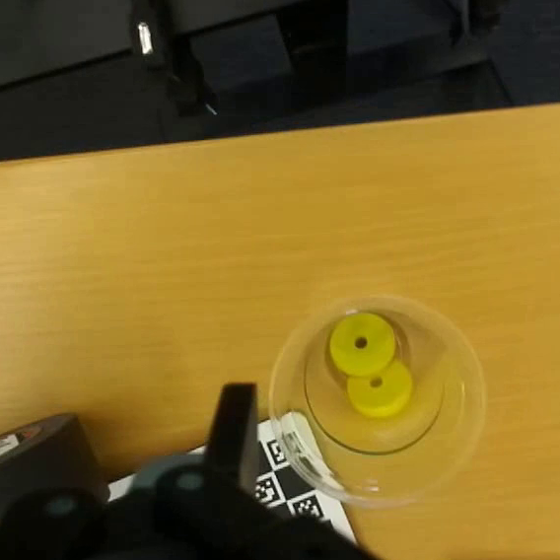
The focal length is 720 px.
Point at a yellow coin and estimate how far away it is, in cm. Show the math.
Pixel: (378, 392)
Opposite edges: (352, 404), (412, 380)
Size in the image = √((412 - 352)² + (404 - 380)²) = 65 px
True size ≈ 3.8 cm
Depth = focal length × true size / size in the image = 720 × 3.8 / 65 = 42.1 cm
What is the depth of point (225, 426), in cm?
13.5
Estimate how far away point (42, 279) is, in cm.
42.8
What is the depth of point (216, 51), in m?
1.313
